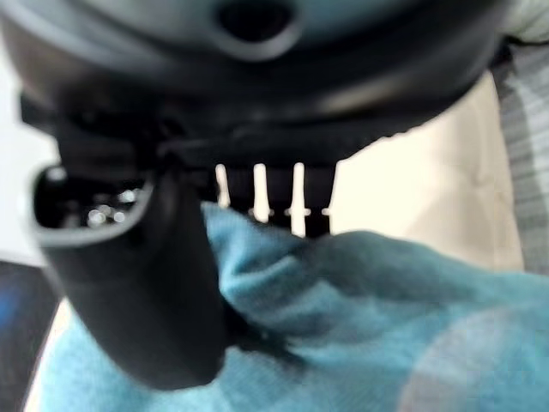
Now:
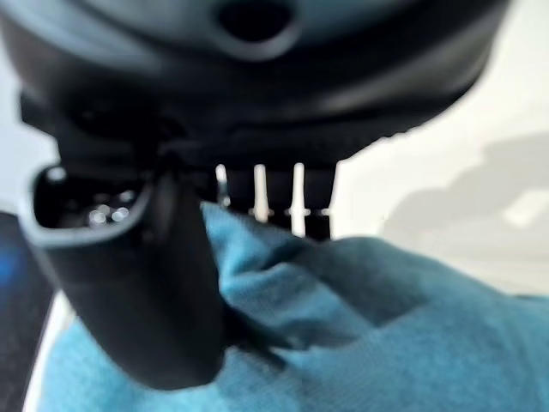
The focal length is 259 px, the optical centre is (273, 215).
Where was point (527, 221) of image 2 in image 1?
hidden
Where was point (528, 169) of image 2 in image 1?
[371, 229]
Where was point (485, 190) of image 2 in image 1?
hidden
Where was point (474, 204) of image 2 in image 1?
hidden
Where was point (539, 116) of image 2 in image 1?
[377, 197]
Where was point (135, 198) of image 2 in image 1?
on the gripper
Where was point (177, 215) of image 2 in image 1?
on the gripper
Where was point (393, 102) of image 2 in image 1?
on the gripper
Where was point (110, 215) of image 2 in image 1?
on the gripper
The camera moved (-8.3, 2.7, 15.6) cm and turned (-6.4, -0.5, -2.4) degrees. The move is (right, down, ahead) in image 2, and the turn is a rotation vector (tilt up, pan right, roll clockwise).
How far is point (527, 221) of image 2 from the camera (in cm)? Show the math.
Match in image 1: hidden, so can't triangulate
Estimated depth ≈ 23.0 cm
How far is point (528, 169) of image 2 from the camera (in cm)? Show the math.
Match in image 1: (371, 229)
Lens distortion: small
Without the rotation = (371, 229) rotated by (6.4, 0.5, 2.4) degrees = (373, 204)
Shift in x = 373 - 528 = -155 px
Pixels from centre = 373 - 273 = 100 px
Depth = (focal length × move right - pixels from centre × move ahead) / shift = (259 × (-8.3) - 100 × 15.6) / (-155) = (-2149.7 - 1560) / (-155) = -3709.7 / (-155) = 23.9 cm
